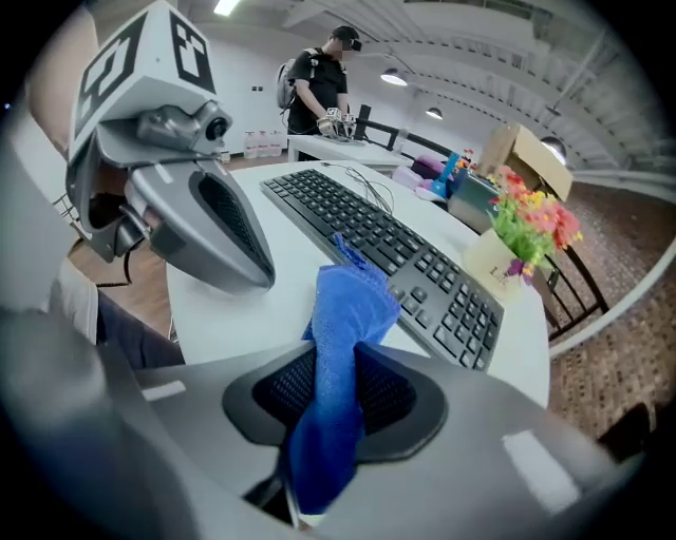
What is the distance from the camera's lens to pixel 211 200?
0.306 feet

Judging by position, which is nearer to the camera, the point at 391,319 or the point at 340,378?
the point at 340,378

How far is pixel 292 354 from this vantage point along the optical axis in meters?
0.08

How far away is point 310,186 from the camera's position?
26.2 centimetres

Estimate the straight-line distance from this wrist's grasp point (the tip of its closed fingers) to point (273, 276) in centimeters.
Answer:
6.0

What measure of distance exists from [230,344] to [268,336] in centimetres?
3.3

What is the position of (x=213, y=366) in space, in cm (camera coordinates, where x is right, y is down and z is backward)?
(-5.6, 4.5, -5.3)

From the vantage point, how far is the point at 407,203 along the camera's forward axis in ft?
1.20

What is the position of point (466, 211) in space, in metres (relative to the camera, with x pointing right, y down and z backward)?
(0.360, -0.155, -0.366)

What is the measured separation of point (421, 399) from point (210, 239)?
0.11m

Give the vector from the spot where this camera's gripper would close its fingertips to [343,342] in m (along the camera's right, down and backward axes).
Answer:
(0.010, -0.004, 0.010)

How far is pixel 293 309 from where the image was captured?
141 mm

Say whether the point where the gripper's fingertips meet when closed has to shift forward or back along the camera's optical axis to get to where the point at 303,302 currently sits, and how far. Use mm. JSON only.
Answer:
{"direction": "forward", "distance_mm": 41}

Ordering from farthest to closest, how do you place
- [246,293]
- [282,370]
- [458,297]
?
1. [458,297]
2. [246,293]
3. [282,370]

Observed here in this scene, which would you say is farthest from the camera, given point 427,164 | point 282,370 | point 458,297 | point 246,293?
point 427,164

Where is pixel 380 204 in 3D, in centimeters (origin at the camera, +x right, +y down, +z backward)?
(9.1, -13.4, -32.4)

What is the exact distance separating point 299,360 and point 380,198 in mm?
352

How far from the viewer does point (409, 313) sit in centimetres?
14.1

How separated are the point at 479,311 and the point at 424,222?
0.23 metres

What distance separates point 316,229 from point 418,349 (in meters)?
0.18

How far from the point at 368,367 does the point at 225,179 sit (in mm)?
162

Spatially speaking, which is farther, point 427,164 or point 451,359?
point 427,164

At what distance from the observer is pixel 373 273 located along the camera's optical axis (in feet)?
0.45

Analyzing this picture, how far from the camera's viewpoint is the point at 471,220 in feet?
1.22

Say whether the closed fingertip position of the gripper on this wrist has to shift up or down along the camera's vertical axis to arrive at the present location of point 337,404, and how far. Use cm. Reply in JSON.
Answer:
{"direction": "down", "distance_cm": 2.5}

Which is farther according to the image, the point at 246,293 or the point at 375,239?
the point at 375,239

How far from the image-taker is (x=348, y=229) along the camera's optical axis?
20.1cm
